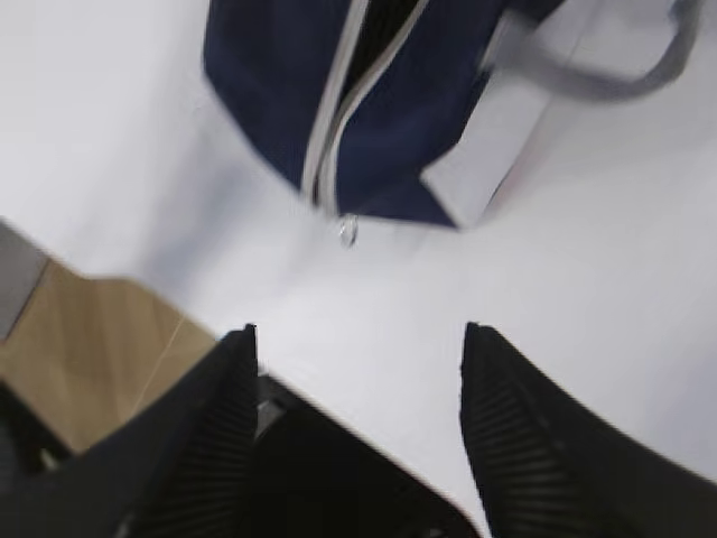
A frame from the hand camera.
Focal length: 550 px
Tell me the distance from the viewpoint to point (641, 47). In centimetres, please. 37.1 centimetres
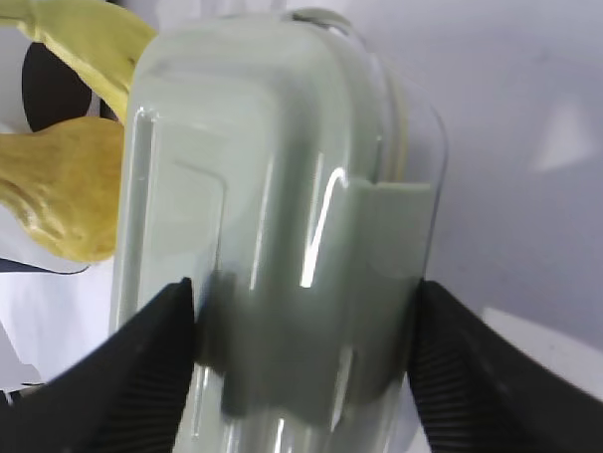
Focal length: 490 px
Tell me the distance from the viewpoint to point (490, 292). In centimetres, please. 13.3 centimetres
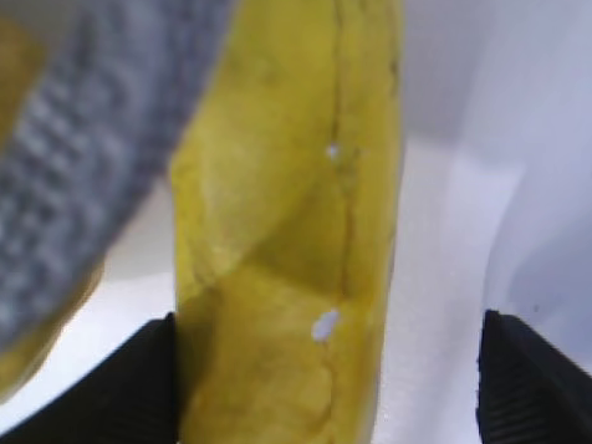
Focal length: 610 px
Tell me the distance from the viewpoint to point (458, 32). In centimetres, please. 11.1 centimetres
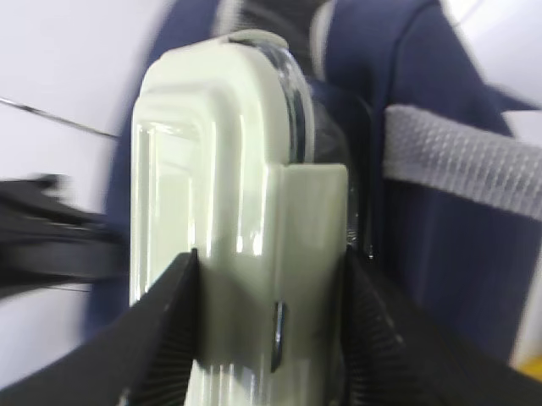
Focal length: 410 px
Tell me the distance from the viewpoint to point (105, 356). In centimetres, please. 6.9 centimetres
